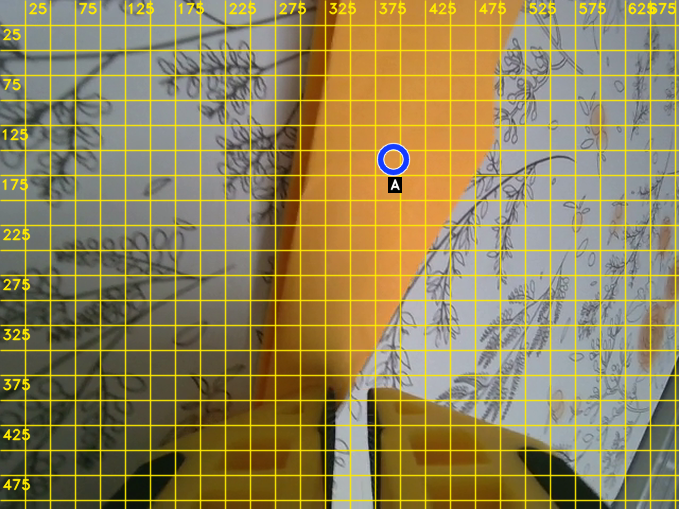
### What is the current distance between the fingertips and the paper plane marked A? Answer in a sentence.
The fingertips are 5.7 cm from the paper plane marked A.

